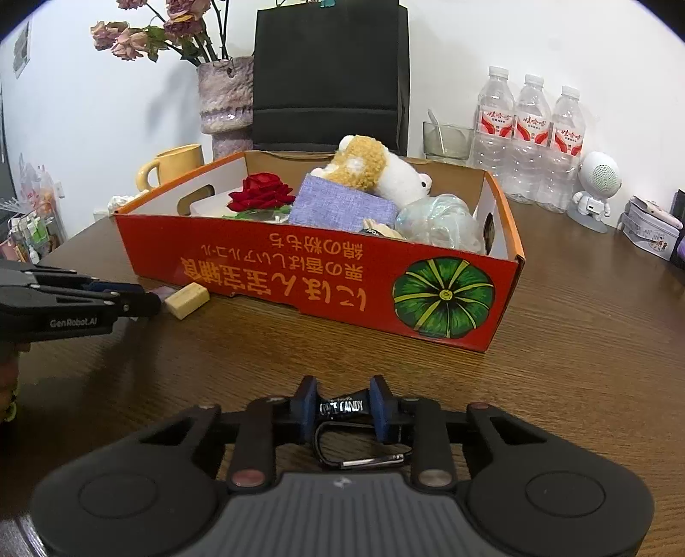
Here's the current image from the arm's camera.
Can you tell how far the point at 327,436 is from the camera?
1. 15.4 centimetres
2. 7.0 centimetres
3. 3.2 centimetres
1. 15.4 centimetres
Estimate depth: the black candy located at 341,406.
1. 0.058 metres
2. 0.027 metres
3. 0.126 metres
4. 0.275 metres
3. 0.126 metres
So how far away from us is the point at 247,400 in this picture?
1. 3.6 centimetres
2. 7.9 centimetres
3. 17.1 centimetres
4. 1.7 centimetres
3. 17.1 centimetres
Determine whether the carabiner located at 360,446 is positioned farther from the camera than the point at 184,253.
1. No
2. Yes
1. No
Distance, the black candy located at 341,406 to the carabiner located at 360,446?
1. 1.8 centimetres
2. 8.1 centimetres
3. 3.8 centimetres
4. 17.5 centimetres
3. 3.8 centimetres
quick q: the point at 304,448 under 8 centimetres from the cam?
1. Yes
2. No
2. No
